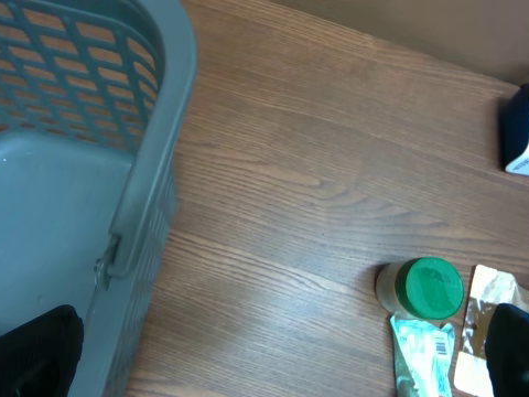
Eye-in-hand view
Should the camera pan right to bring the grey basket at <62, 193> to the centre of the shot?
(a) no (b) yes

a

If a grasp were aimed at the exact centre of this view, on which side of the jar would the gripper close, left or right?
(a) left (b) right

a

